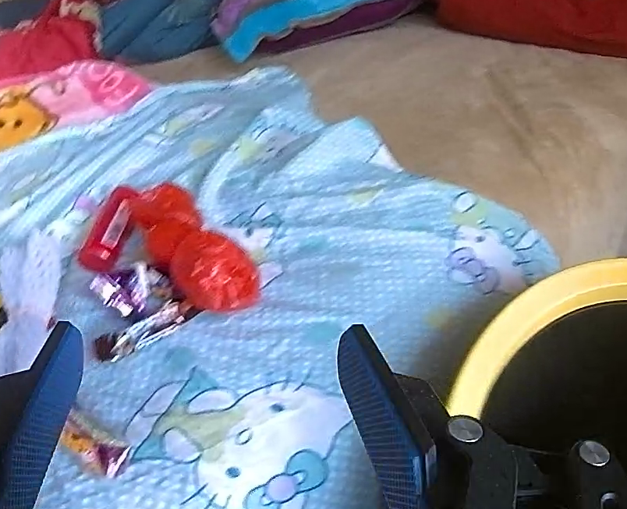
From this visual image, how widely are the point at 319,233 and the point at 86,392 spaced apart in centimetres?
20.1

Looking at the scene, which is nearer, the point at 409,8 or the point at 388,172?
the point at 388,172

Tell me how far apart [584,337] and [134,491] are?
28.4 cm

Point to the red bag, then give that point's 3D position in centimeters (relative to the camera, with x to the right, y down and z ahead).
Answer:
[206,255], at (-6.6, 0.1, 29.3)

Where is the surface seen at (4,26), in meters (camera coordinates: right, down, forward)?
(-1.031, -0.785, 1.248)

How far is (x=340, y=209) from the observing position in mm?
384

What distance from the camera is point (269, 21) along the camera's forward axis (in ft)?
2.377

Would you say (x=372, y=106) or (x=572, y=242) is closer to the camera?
(x=572, y=242)

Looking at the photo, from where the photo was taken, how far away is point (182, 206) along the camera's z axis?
0.376 metres

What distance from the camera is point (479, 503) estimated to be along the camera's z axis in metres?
0.068

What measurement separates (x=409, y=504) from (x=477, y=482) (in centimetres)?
1.4

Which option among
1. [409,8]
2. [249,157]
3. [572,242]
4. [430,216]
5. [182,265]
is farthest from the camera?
[409,8]

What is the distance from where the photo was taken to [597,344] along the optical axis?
272mm

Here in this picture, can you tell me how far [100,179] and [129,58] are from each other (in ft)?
1.747

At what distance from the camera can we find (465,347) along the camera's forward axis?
298 mm

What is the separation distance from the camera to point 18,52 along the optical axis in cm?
74.5

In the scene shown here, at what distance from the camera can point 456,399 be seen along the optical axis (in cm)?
22.3

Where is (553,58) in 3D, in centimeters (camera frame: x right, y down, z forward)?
(39.4, -29.0, 64.3)
